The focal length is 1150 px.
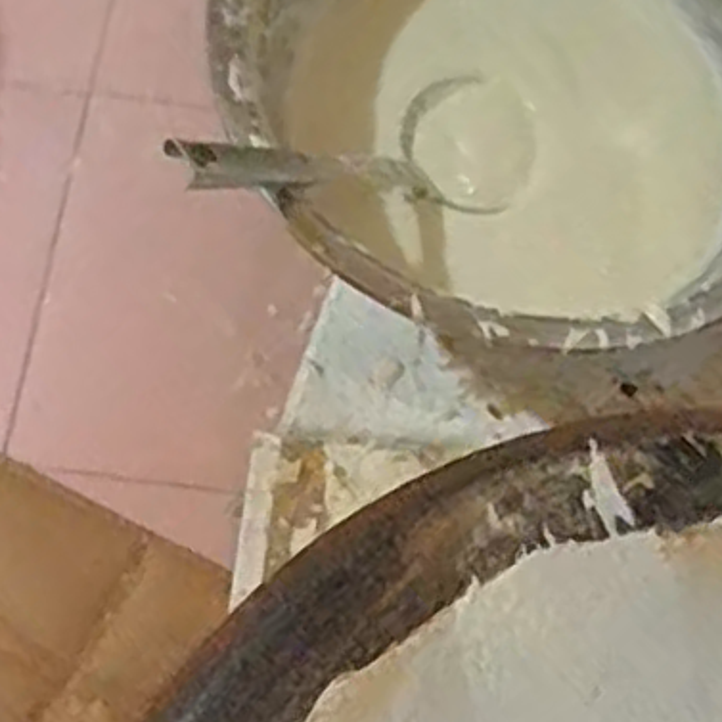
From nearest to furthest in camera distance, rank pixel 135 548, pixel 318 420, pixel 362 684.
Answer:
pixel 362 684 → pixel 318 420 → pixel 135 548

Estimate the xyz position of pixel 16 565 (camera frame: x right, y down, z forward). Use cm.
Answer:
(-39.8, 23.8, 135.3)

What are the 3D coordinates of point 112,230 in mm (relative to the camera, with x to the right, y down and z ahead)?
(-313, -164, 1482)

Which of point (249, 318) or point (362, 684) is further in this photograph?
point (249, 318)

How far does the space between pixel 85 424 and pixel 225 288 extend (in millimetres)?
239

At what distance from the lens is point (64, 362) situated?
145.2 centimetres

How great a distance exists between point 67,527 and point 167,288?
321mm

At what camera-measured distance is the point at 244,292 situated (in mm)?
1452

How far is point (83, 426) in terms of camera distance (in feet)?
4.702

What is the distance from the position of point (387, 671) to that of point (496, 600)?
51 mm

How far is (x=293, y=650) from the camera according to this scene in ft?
1.453

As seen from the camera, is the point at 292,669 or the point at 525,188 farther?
the point at 525,188

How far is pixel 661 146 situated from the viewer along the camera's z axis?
77.4cm

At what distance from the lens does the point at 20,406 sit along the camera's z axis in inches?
56.53

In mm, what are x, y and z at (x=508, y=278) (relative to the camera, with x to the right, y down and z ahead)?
(103, -57, 797)

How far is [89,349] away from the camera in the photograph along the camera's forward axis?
57.31 inches

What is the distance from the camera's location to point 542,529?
460 millimetres

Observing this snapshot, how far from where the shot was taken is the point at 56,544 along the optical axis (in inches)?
53.64

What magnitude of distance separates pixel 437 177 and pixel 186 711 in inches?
19.03

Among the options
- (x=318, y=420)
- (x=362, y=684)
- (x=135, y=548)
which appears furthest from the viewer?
(x=135, y=548)

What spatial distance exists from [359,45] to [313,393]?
27.3 centimetres

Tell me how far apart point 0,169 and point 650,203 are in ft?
3.269

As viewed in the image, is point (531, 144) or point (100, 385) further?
point (100, 385)
